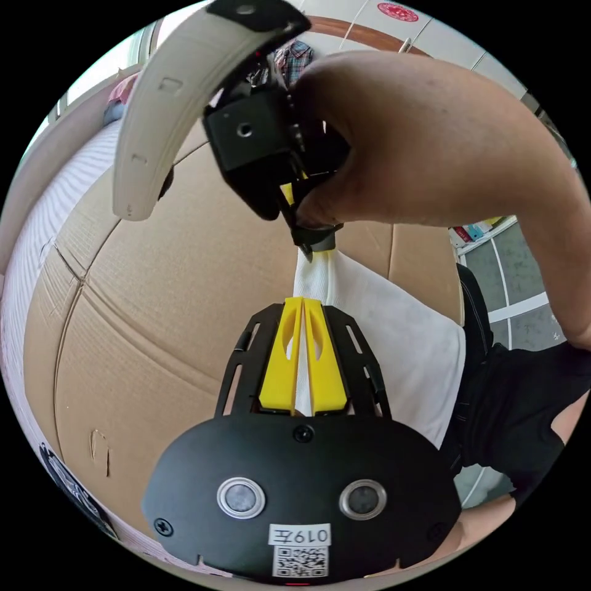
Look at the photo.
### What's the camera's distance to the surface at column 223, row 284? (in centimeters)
29.4

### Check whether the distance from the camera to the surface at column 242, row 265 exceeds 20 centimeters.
yes

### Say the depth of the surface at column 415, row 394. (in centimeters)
27.2

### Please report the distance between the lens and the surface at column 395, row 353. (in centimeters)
27.7

